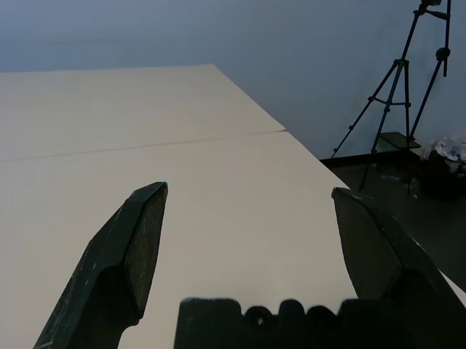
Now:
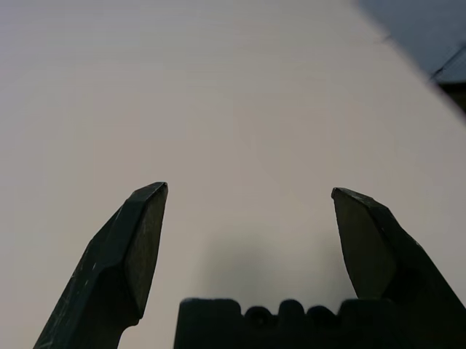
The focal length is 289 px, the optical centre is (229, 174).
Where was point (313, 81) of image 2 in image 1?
[236, 171]
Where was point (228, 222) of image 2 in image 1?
[172, 308]
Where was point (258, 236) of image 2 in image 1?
hidden
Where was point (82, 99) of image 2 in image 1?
[13, 202]
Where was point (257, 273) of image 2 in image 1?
out of view
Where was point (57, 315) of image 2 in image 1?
on the gripper
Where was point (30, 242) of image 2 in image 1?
out of view
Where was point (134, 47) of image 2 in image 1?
[69, 149]
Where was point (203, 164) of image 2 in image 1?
hidden
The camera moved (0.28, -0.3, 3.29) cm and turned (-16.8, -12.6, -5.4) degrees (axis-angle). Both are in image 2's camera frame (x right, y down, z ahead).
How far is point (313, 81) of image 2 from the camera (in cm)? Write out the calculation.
Same point in image 1: (236, 171)
Lens distortion: small
With the camera's turn undone = (236, 171) rotated by (16.8, 12.6, 5.4) degrees = (308, 86)
Disparity in x = 308 - 313 = -5 px, too small to triangulate
Depth by eye ≈ 34.8 cm
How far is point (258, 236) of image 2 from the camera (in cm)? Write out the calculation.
Same point in image 1: hidden, so can't triangulate
Depth by eye ≈ 21.5 cm
